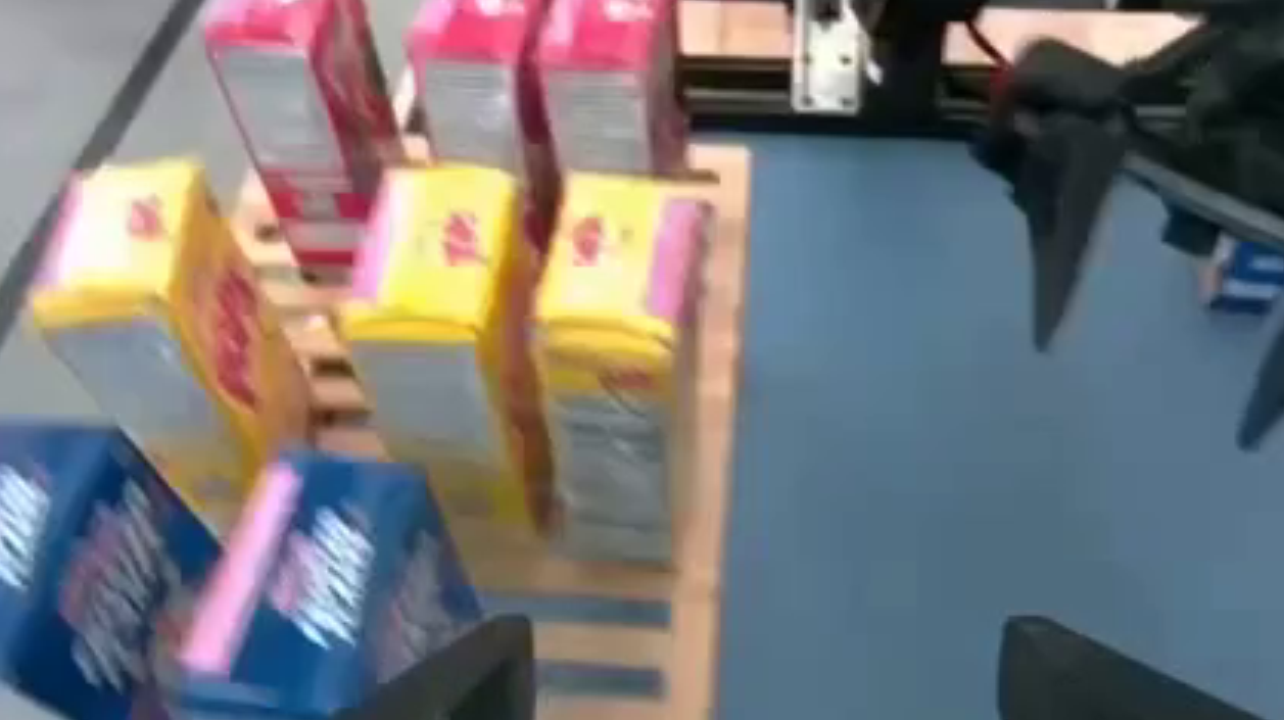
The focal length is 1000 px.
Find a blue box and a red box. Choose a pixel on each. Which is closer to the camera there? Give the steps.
Blue box: at (41, 577), depth ≈ 23.6 cm
Red box: at (292, 56), depth ≈ 36.7 cm
Depths: 23.6 < 36.7
Answer: blue box
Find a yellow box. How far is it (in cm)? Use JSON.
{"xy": [157, 320], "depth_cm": 28.8}
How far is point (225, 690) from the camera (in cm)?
20.4
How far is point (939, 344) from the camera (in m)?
0.647
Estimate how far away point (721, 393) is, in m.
0.418
